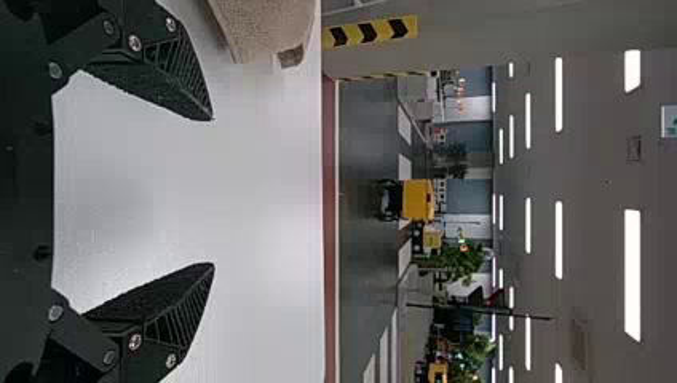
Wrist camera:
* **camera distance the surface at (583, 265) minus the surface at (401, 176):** -2.38 metres
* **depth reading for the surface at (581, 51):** 2.36 metres
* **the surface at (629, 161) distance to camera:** 3.43 metres
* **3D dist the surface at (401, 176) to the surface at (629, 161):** 4.02 metres
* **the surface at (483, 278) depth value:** 10.09 metres
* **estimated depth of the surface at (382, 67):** 2.68 metres
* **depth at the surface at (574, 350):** 5.00 metres
